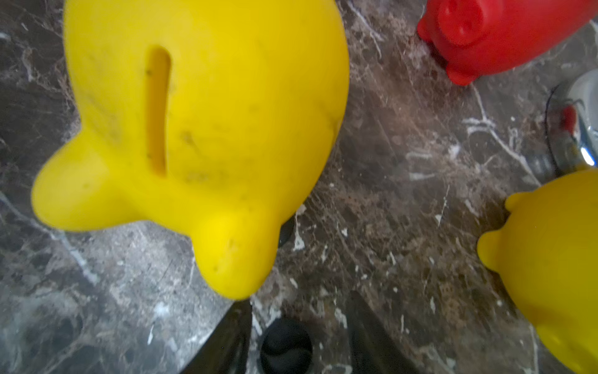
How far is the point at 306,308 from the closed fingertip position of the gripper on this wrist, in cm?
5.1

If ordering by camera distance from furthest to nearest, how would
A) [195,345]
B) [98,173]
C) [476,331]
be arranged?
[476,331] > [195,345] > [98,173]

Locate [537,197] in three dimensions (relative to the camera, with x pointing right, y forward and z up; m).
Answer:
(0.167, 0.146, -0.007)

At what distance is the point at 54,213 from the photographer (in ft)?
0.22

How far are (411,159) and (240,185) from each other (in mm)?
157

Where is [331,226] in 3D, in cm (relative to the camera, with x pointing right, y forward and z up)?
(2.4, 15.2, -2.8)

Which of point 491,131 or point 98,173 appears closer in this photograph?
point 98,173

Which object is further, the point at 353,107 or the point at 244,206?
the point at 353,107

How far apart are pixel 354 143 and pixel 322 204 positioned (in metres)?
0.05

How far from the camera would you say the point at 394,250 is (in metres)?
0.16

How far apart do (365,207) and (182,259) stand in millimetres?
131

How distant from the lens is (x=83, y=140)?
63mm

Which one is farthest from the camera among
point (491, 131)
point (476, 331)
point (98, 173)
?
point (491, 131)

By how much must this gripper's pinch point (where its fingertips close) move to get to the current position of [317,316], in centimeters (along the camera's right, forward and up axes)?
(1.2, 4.4, -3.0)

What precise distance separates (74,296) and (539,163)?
371mm

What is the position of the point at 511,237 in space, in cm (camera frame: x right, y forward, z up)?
(14.4, 14.1, -3.3)

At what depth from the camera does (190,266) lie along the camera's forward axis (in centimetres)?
13.5

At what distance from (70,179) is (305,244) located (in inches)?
4.69

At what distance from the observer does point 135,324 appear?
125 millimetres

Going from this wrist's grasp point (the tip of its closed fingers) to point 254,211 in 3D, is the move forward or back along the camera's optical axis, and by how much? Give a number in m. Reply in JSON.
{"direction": "back", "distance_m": 0.026}

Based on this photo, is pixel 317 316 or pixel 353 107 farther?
pixel 353 107

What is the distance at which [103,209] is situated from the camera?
0.07m

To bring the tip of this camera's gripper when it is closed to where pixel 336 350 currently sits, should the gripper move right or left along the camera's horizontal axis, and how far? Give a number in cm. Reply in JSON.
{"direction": "right", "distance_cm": 2.5}

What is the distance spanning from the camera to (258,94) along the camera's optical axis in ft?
0.18

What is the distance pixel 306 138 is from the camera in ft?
0.22

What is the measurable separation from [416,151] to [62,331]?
10.34 inches

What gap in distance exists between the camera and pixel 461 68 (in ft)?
0.57
